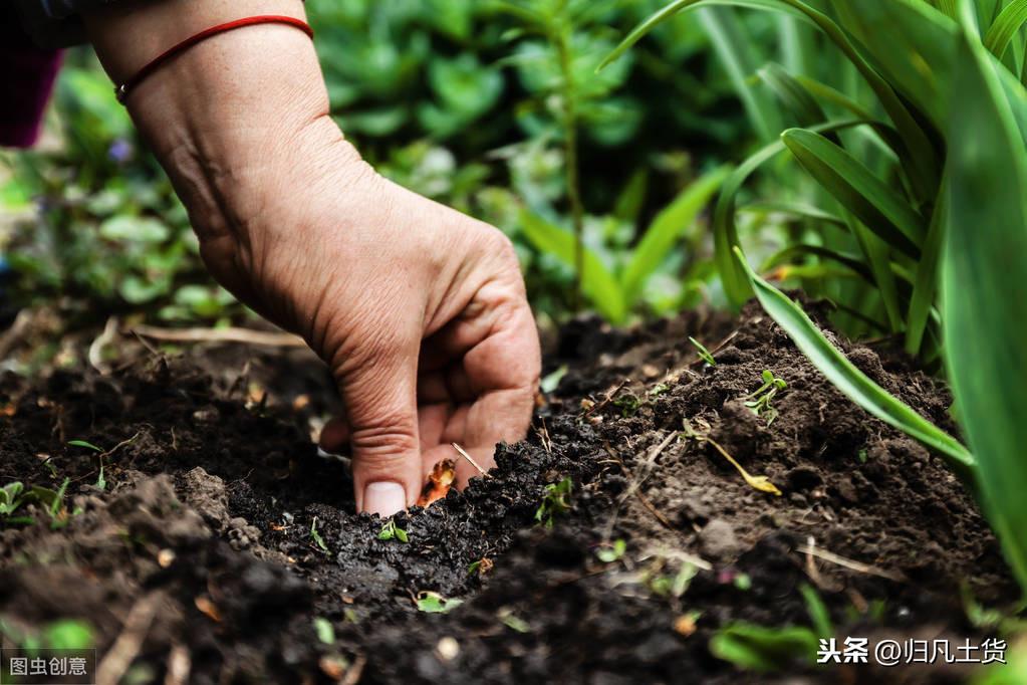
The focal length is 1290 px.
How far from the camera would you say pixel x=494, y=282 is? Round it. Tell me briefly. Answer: 0.48 m, roughly.
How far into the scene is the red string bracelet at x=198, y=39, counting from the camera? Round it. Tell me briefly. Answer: Roughly 0.41 m.
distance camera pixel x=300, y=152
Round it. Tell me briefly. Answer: The camera is 0.43 m from pixel x=300, y=152.
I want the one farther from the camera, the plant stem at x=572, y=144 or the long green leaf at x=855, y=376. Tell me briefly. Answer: The plant stem is further away.
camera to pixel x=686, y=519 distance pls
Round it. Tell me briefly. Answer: About 0.37 m.
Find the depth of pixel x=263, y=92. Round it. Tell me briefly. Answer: Approximately 0.42 m.
